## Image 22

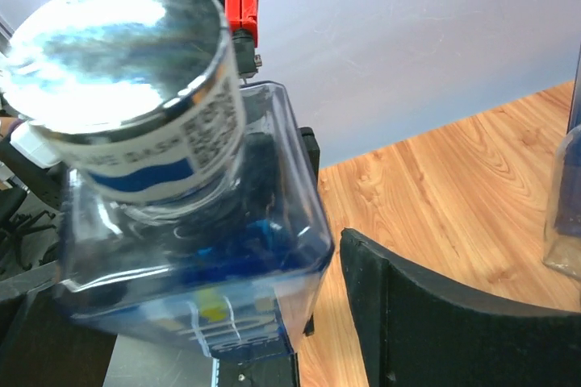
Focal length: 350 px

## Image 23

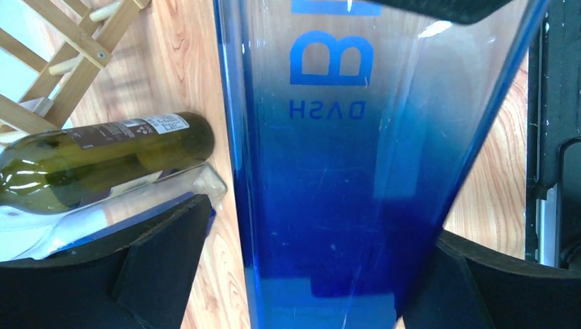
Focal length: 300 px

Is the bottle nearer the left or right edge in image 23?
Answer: Left
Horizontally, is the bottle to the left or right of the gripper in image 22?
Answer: Right
